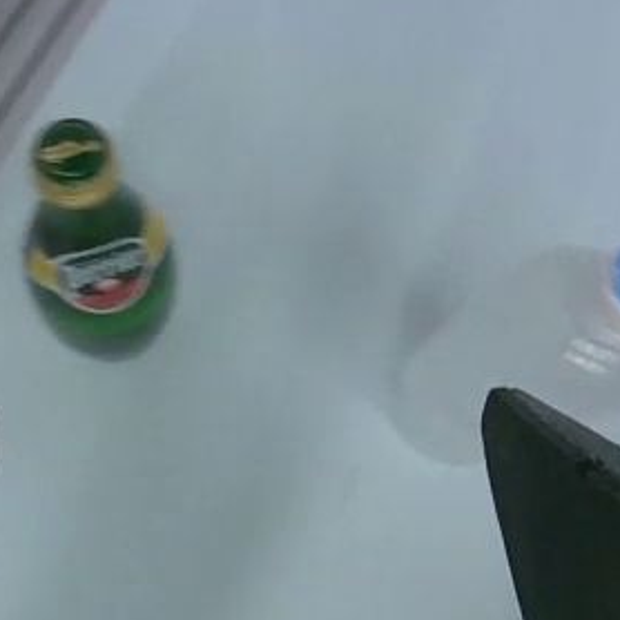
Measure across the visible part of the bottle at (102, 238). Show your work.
True size ≈ 5.5 cm
Opposite edges: (27, 238), (168, 238)
Size in the image = 168 − 27 = 141 px
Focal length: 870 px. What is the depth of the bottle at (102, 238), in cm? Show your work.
Distance from the camera = focal length × true size / size in the image = 870 × 5.5 / 141 = 33.9 cm
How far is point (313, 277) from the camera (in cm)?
46.9
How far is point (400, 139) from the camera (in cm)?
49.7
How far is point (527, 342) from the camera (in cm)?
30.1
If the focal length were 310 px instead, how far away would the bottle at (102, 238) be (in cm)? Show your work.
Distance from the camera = focal length × true size / size in the image = 310 × 5.5 / 141 = 12.1 cm
